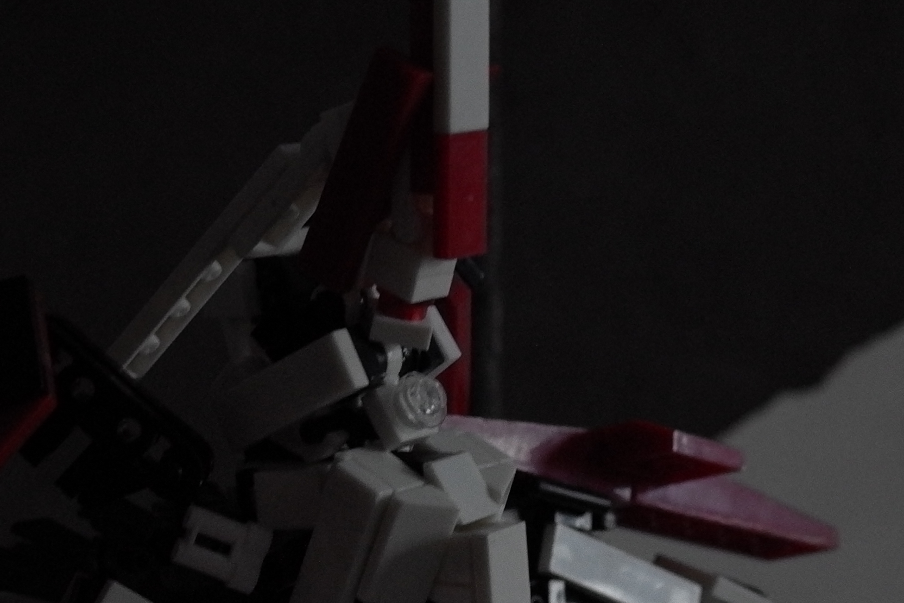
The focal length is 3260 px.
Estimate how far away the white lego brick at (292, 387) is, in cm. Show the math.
Edges: (221, 424), (358, 355)
Actual size: about 2.1 cm
Size in the image = sqrt((358 - 221)^2 + (424 - 355)^2) = 153 px
Distance from the camera = focal length * actual size / size in the image = 3260 * 2.1 / 153 = 44.7 cm
